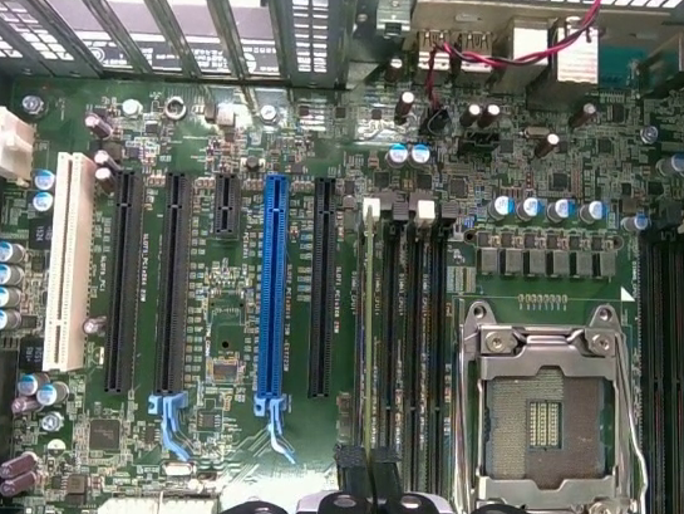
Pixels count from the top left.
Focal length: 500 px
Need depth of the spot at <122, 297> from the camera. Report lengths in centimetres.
It's 20.1 cm away.

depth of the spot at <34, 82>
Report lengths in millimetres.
About 215 mm.

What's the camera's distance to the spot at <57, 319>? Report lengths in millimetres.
The spot at <57, 319> sits about 190 mm away.

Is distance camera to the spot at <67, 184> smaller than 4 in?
No.

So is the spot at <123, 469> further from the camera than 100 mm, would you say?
Yes.

